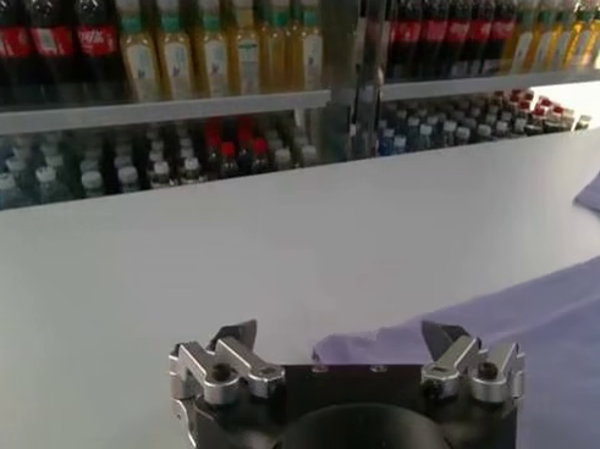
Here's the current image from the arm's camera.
**Question:** How far back from the lens is the point at 365,219? Answer in centimetres.
**Answer:** Looks like 37.4cm.

**Question:** How far back from the lens is the shirt at 573,305? Answer in centimetres.
**Answer:** Looks like 28.7cm.

**Question:** How far back from the lens is the point at 241,192? Answer in centimetres.
**Answer:** Looks like 40.8cm.

